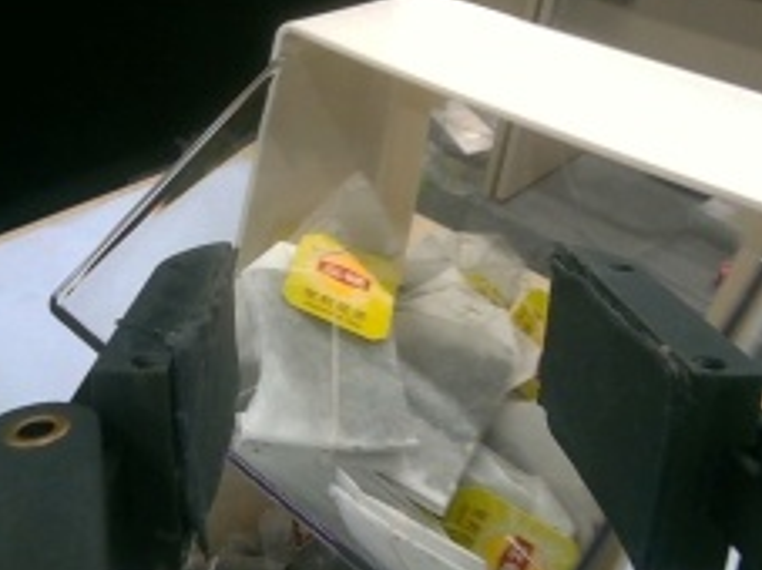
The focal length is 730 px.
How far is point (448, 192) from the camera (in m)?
0.26
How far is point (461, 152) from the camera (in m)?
0.25
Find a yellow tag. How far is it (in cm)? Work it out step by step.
Location: (344, 283)
Edge pixels: (293, 264), (392, 307)
Size in the image = sqrt((392 - 293)^2 + (307 - 264)^2) = 108 px
True size: about 2.7 cm
Depth = focal length * true size / size in the image = 730 * 2.7 / 108 = 18.3 cm
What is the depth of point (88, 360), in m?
0.43
